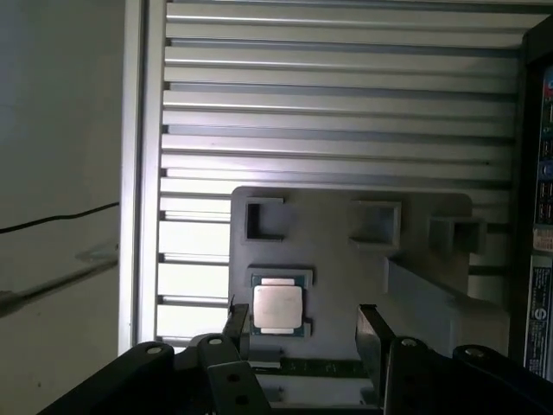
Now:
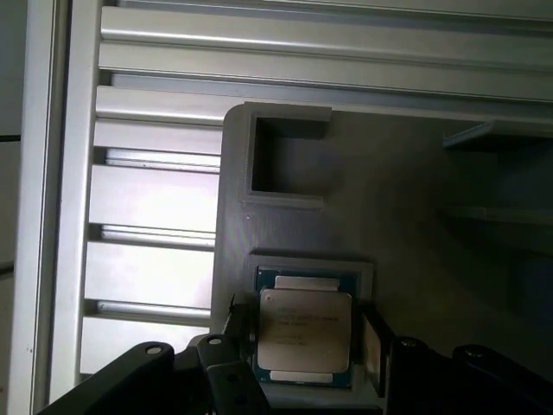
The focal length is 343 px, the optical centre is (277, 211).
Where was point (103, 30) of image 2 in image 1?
[162, 146]
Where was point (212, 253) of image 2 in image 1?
[228, 267]
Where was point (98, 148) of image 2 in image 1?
[162, 211]
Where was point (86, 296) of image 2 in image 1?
[158, 293]
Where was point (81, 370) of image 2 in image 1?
[157, 334]
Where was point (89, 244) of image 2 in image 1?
[159, 264]
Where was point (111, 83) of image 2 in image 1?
[168, 175]
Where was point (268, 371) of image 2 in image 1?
[260, 328]
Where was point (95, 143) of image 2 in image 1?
[160, 208]
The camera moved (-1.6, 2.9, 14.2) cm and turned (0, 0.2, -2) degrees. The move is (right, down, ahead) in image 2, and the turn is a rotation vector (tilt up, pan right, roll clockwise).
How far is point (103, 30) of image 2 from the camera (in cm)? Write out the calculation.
In image 1: (162, 146)
Lens distortion: small
Without the rotation = (162, 146) rotated by (0, -0.2, 2) degrees = (163, 142)
Parallax in y = 142 − 30 = 112 px
Pixels from centre = 142 − 211 = -69 px
Depth = (focal length × move down − pixels from centre × move ahead) ÷ parallax = (343 × 2.9 − (-69) × 14.2) ÷ 112 = (994.7 − (-979.8)) ÷ 112 = 1974.5 ÷ 112 = 17.6 cm
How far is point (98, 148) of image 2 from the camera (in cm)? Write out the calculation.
In image 1: (162, 211)
Lens distortion: small
Without the rotation = (162, 211) rotated by (0, -0.2, 2) degrees = (161, 207)
Parallax in x = 161 − 98 = 63 px
Pixels from centre = 161 − 277 = -116 px
Depth = (focal length × move right − pixels from centre × move ahead) ÷ parallax = (343 × (-1.6) − (-116) × 14.2) ÷ 63 = (-548.8 − (-1647.2)) ÷ 63 = 1098.4 ÷ 63 = 17.4 cm
